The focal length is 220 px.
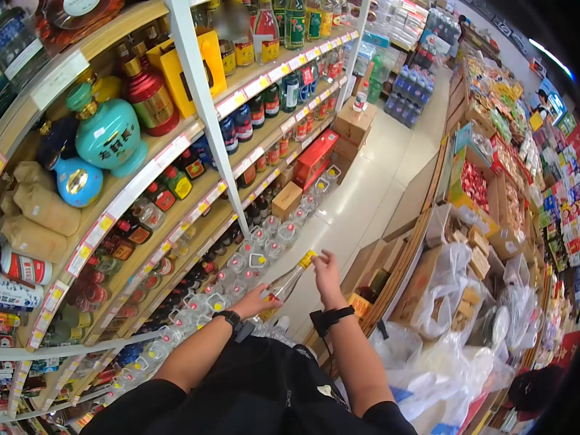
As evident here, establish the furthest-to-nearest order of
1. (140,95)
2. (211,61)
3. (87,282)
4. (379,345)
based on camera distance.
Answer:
(379,345), (87,282), (211,61), (140,95)

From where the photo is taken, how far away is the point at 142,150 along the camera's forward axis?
1.249 ft

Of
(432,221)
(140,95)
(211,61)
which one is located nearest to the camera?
(140,95)

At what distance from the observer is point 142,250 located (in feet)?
1.985

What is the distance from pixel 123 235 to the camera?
0.535 meters

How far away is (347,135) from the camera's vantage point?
4.304 feet

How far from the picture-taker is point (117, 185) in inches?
14.49

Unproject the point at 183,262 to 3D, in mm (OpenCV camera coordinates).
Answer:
(-461, 198, 876)

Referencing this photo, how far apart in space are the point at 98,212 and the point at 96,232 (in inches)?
1.77

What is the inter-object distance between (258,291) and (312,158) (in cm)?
90.0

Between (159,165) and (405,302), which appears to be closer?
(159,165)

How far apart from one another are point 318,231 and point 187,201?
51.85 inches

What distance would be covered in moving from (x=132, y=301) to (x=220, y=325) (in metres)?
0.543

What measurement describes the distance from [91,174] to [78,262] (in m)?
0.205

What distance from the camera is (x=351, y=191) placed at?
305.0 cm

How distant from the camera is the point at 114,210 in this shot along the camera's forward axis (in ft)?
1.214

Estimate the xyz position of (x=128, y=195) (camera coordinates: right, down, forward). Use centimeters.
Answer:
(-34.6, -4.9, 38.6)

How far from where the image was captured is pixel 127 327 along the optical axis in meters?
0.730

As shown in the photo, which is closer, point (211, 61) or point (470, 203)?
point (211, 61)

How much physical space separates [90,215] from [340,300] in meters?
0.607

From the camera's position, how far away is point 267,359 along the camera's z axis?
39.7 centimetres

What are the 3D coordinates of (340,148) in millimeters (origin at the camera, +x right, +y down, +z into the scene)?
(356, -477, 1469)

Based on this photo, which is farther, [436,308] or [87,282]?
[436,308]
